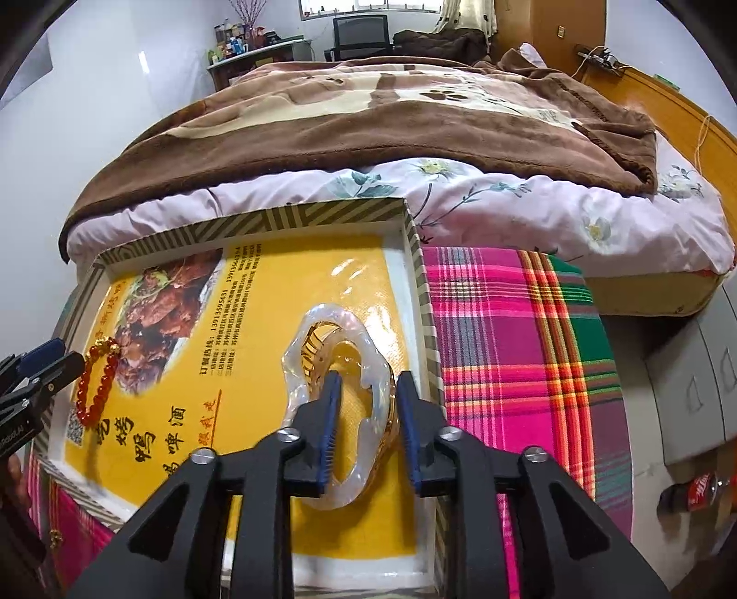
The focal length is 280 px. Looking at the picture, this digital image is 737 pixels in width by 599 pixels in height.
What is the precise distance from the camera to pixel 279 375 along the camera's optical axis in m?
0.15

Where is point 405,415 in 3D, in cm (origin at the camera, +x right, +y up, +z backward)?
(1.3, -3.6, -9.2)

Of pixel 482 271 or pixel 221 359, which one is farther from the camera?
pixel 482 271

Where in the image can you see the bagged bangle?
[343, 392]

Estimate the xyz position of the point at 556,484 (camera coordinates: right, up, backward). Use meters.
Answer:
(0.051, -0.046, -0.051)

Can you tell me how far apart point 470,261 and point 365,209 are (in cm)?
8.5

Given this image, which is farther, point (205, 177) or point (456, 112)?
point (456, 112)

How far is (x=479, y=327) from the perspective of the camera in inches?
6.50

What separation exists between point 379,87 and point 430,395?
910 millimetres

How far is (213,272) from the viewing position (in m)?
0.21

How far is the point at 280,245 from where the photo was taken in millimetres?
211

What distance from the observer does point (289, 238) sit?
21.0cm

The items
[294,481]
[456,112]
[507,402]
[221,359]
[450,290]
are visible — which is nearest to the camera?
[294,481]

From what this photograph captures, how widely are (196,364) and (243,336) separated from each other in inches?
1.52

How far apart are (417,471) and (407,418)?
2.3 centimetres

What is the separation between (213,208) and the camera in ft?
1.24

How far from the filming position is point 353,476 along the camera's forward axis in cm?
9.5

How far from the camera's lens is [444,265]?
19.4cm
